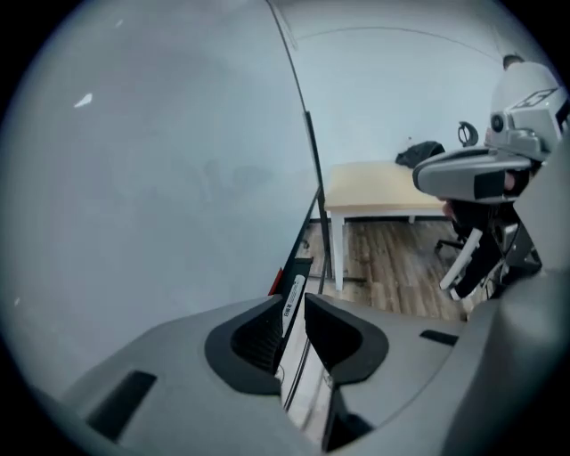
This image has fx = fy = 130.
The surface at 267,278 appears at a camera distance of 21.0 cm.
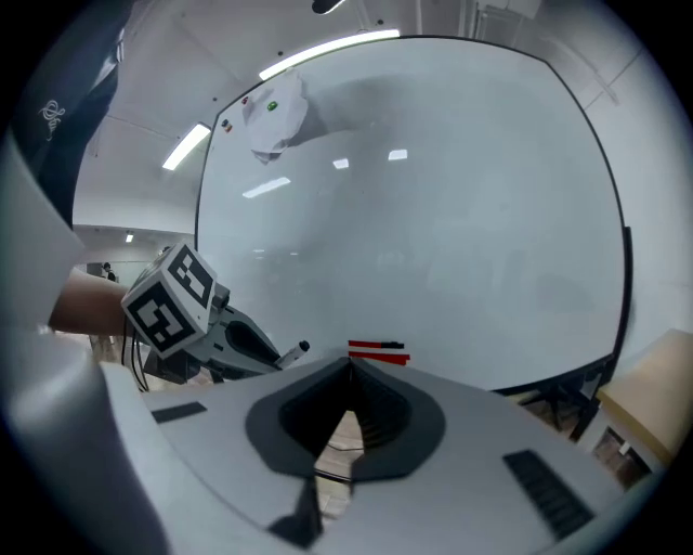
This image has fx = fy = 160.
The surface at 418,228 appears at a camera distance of 23.2 cm.
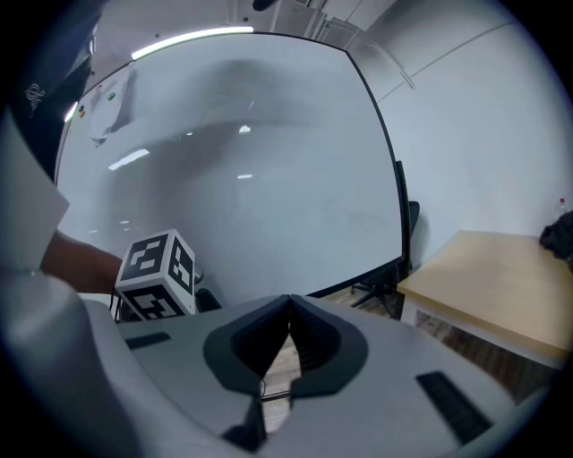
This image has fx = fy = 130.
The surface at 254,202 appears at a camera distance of 25.3 cm.
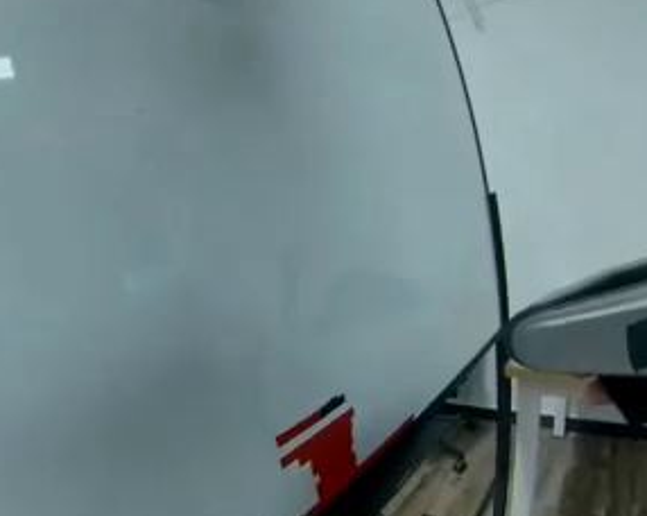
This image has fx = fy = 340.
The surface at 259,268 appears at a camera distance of 27.3 cm.
